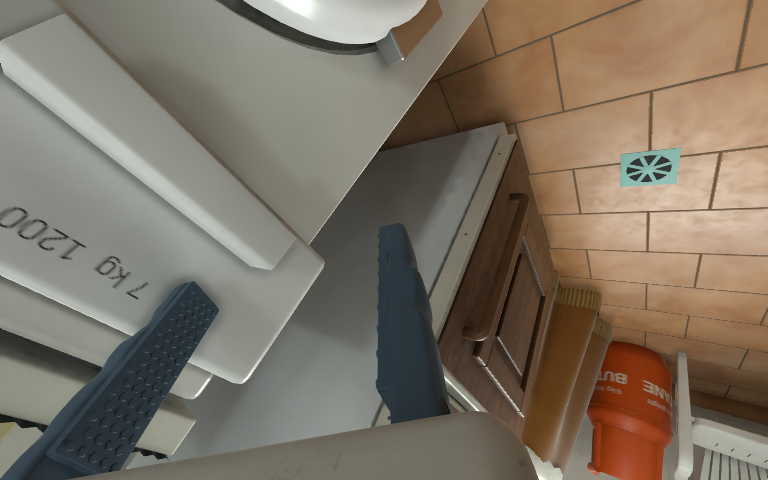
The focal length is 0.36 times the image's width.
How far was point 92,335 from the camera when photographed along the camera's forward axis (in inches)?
6.30

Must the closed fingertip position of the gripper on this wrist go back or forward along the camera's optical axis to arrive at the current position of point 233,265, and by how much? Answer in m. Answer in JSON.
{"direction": "forward", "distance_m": 0.033}

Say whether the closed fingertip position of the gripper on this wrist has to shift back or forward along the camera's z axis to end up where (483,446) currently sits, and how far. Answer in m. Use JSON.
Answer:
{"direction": "back", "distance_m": 0.093}

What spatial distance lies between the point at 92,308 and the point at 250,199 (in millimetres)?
80

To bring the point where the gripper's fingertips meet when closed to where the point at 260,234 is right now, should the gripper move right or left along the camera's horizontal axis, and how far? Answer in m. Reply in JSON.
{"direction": "left", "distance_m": 0.065}

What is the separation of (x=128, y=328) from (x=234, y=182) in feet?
0.273

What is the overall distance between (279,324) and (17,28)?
0.172 metres

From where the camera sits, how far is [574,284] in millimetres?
1250

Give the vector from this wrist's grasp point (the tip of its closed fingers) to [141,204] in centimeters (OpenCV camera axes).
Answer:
(-11.5, -2.0, 0.2)

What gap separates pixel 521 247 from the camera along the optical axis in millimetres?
777

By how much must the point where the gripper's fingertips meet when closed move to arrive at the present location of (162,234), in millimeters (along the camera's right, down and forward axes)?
(-109, -6, 8)

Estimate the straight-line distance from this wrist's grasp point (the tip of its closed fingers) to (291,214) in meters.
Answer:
0.140

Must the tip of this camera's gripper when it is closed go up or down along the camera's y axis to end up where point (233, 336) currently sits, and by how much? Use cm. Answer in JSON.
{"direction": "down", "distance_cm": 5.3}

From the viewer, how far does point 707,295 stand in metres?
0.986

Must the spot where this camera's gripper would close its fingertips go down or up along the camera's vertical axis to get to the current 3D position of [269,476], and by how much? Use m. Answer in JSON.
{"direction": "down", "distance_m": 0.037}

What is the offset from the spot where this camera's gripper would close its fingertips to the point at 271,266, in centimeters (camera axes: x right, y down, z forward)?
(-6.2, 1.1, 2.3)

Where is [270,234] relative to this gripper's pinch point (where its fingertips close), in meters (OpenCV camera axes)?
(-0.062, -0.006, 0.022)

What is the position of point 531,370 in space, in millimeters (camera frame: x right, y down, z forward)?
(409, 362, 818)

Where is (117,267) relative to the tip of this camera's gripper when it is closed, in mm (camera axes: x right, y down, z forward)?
(-121, 9, -4)

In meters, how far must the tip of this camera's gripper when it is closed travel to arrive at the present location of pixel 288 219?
0.139
